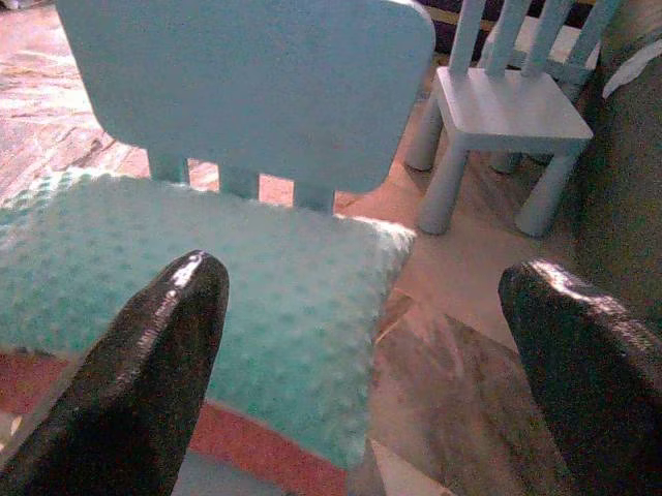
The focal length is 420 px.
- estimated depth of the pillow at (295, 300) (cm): 34.2
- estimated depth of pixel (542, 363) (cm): 8.5
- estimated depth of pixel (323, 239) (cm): 40.5
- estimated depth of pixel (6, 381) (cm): 39.4
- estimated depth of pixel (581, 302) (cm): 7.5
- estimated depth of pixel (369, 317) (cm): 35.4
